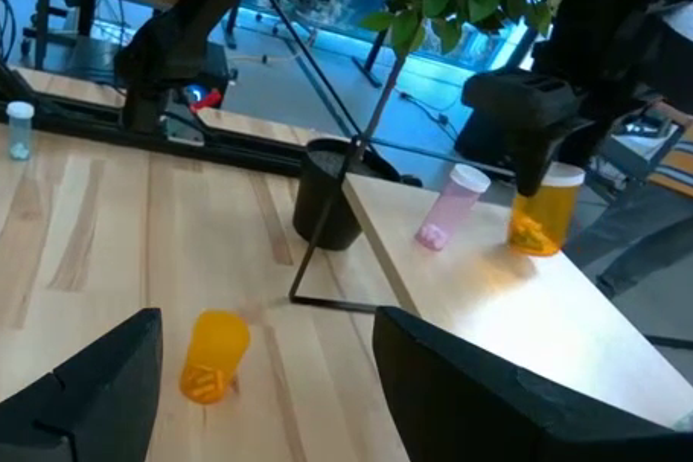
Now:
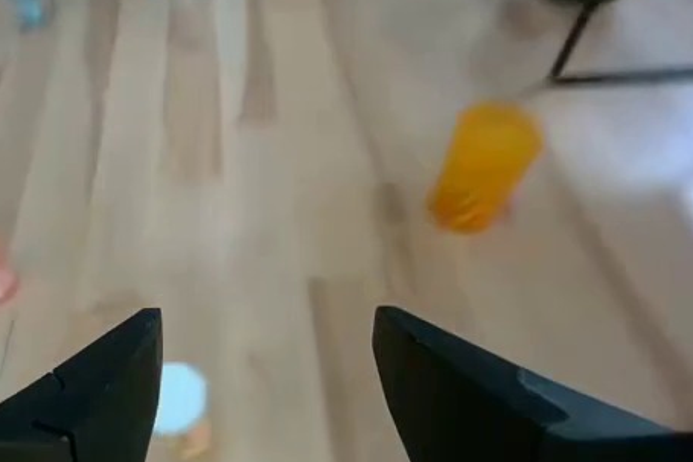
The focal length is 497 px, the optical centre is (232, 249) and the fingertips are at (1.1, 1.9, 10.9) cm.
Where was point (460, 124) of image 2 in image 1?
[199, 322]
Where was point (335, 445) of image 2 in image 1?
out of view
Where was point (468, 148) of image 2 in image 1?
[204, 339]
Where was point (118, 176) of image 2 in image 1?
out of view
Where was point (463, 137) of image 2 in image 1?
[201, 332]
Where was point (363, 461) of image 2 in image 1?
out of view
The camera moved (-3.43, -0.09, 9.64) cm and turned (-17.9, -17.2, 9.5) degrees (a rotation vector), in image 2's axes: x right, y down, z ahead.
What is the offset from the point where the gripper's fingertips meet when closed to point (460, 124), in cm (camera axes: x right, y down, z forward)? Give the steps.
Same point in image 1: (199, 322)
Lens distortion: small
With the camera's turn undone = (199, 322) rotated by (17.9, 17.2, -9.5) degrees = (351, 157)
Shift in x = 351 − 460 = -109 px
Pixels from centre = 351 − 232 = 119 px
Depth = (focal length × move right − pixels from centre × move ahead) ÷ shift = (497 × (-3.43) − 119 × 9.64) ÷ (-109) = (-1704.71 − 1147.16) ÷ (-109) = -2851.87 ÷ (-109) = 26.2 cm
Right of the camera = (x − centre x) × depth ÷ focal length = (460 − 232) × 26.2 ÷ 497 = 12.0 cm
Down from the camera = (y − centre y) × depth ÷ focal length = (124 − 249) × 26.2 ÷ 497 = -6.6 cm
Offset = (right, down, depth) − fingertips = (12.0, -6.6, 26.2) − (1.1, 1.9, 10.9) = (10.9, -8.5, 15.3) cm
Would the fingertips close on that exact spot? no
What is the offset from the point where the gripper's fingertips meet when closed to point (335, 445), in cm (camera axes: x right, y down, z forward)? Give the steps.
Same point in image 1: out of view, so can't triangulate
Depth ≈ 23.0 cm
Right of the camera = (x − centre x) × depth ÷ focal length = (335 − 232) × 23.0 ÷ 497 = 4.8 cm
Down from the camera = (y − centre y) × depth ÷ focal length = (445 − 249) × 23.0 ÷ 497 = 9.1 cm
Offset = (right, down, depth) − fingertips = (4.8, 9.1, 23.0) − (1.1, 1.9, 10.9) = (3.7, 7.2, 12.1) cm
Would the fingertips close on that exact spot? no
